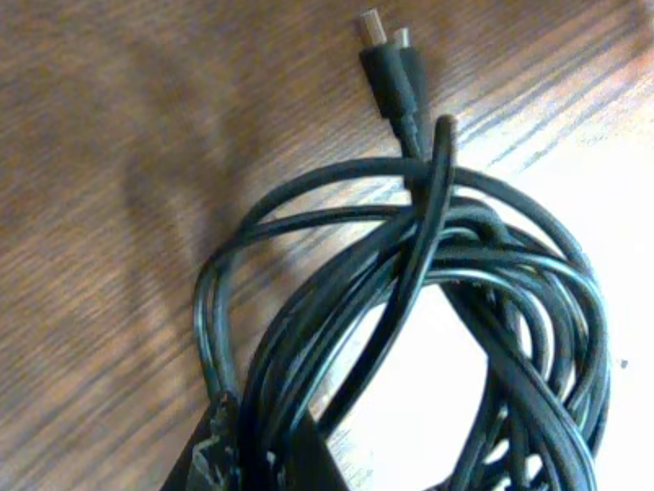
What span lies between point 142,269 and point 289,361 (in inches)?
2.30

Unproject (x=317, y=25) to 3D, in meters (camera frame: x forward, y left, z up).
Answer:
(0.151, 0.003, 0.063)

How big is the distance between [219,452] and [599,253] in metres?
0.194

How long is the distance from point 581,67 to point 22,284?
0.206 m

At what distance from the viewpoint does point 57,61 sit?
0.383 feet

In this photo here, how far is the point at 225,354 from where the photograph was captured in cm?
13.6

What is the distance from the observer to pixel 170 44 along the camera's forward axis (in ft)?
0.427

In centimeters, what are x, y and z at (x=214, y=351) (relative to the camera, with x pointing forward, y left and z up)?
(13.4, 2.9, -2.7)

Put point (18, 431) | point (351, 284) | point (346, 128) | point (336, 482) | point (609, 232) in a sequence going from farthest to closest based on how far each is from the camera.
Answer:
1. point (609, 232)
2. point (346, 128)
3. point (18, 431)
4. point (351, 284)
5. point (336, 482)

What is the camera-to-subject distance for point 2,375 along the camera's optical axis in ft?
0.373

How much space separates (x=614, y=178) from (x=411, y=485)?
0.470ft

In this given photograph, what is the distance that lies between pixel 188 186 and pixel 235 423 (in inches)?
2.83

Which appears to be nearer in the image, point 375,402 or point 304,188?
point 304,188

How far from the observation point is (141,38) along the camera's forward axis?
4.97 inches

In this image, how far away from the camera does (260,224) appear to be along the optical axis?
0.457 feet

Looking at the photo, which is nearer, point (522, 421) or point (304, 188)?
point (522, 421)

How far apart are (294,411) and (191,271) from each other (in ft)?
0.207

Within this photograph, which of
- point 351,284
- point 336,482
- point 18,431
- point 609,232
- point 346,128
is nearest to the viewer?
point 336,482

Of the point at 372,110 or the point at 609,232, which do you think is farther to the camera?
the point at 609,232

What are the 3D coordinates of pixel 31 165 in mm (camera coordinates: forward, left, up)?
(115, 68, 18)

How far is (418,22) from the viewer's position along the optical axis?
6.67 inches

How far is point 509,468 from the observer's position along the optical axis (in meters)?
0.121

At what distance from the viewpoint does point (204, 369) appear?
134 mm
